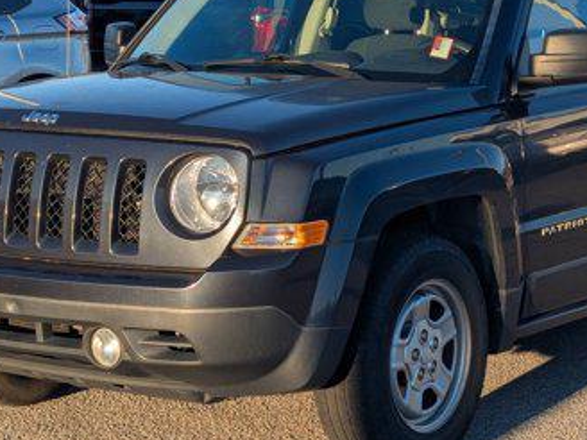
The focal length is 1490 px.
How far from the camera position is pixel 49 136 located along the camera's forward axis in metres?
4.90

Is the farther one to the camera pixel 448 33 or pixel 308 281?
pixel 448 33

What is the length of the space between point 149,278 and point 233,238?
29 centimetres

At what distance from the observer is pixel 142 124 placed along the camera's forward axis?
4.77 metres

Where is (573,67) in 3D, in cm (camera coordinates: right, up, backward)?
(102, 56, -541)

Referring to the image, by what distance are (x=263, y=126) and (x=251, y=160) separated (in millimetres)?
160

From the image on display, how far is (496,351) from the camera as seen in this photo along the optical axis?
5544 mm

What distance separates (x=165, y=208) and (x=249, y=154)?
0.32 metres

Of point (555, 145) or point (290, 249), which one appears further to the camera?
point (555, 145)

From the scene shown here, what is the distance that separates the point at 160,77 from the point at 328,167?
124cm

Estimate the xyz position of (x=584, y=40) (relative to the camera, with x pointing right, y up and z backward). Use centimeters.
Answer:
(106, 66, -541)

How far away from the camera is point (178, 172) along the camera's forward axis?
15.3 ft

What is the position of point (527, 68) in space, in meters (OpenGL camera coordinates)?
(0.88, 0.57, -5.57)

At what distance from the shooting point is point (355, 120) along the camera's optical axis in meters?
4.86

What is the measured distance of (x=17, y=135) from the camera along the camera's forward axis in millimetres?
4983

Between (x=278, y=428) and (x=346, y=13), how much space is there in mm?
1653

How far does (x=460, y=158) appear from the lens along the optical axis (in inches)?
202

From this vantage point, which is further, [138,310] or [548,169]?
[548,169]

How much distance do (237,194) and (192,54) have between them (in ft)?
5.40

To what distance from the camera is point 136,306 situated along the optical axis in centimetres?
455

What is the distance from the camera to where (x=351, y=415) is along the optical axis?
4.87m
